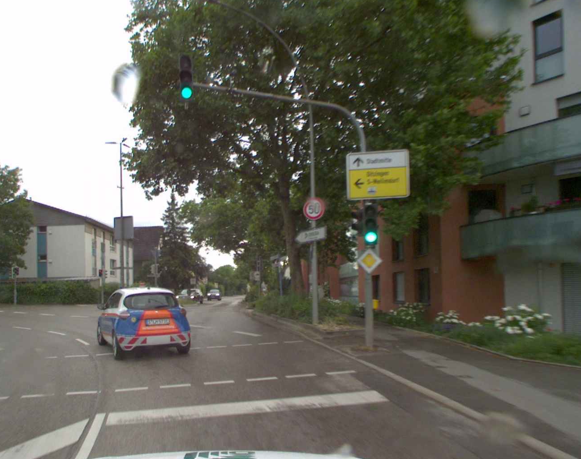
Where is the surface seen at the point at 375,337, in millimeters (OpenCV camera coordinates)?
(2037, 2713, 11206)

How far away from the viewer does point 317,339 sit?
11.1 m

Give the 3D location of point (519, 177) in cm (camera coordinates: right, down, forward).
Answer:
(807, -174, 1801)

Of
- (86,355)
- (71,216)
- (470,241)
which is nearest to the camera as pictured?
(86,355)

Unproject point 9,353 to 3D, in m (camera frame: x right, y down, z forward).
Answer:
(-6.91, 2.95, 9.39)

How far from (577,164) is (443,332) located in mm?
7142

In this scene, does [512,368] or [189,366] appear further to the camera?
[189,366]

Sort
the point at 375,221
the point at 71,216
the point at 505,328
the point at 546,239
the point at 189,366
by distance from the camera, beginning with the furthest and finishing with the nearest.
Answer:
the point at 71,216
the point at 375,221
the point at 546,239
the point at 505,328
the point at 189,366

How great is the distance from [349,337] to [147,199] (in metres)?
9.33

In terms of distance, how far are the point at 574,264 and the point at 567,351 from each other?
9.75 meters

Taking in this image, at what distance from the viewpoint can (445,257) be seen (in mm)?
18060

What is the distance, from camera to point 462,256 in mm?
18078

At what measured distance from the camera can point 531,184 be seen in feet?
58.9

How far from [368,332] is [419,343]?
249 centimetres

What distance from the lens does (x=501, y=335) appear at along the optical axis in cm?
1031

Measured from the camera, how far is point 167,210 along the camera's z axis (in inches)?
2494

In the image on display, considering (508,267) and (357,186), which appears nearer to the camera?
(357,186)

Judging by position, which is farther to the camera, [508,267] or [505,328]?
[508,267]

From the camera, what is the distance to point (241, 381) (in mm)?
6621

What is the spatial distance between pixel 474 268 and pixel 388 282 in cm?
706

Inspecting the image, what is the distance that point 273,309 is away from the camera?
17347 millimetres

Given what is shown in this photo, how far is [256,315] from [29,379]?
486 inches

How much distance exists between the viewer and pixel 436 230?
18.7 m
